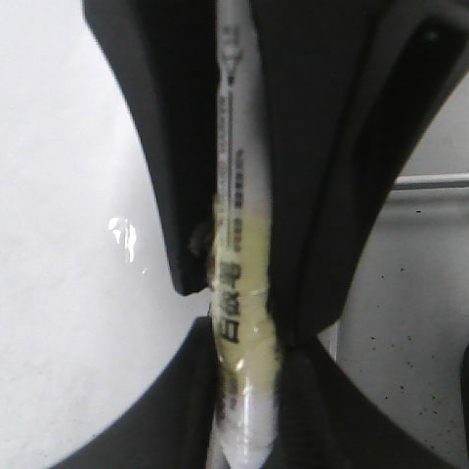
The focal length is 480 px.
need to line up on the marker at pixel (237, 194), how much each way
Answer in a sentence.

Jog 0.2 cm left and 4.5 cm up.

